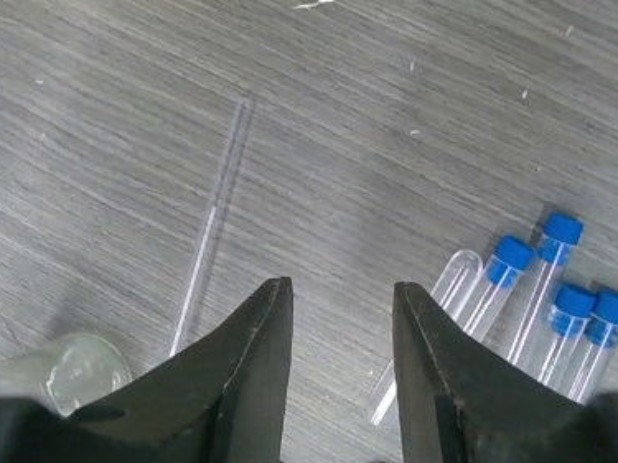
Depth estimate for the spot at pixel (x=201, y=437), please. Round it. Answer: About 7cm.
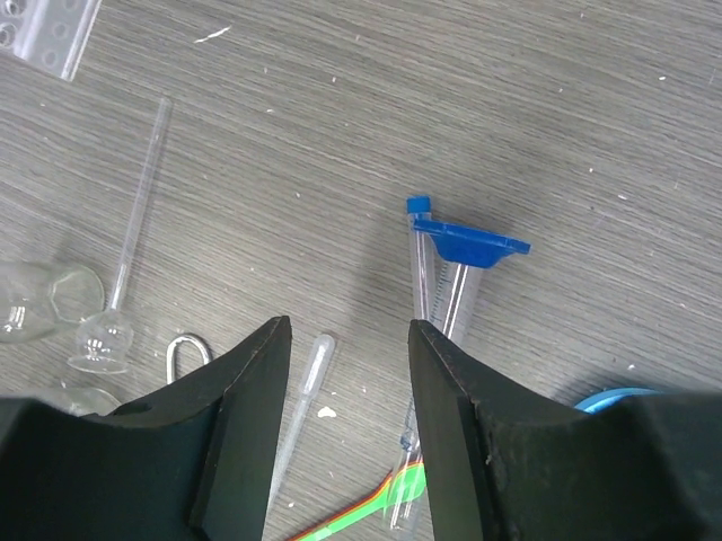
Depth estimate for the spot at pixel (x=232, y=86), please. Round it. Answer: About 27cm.
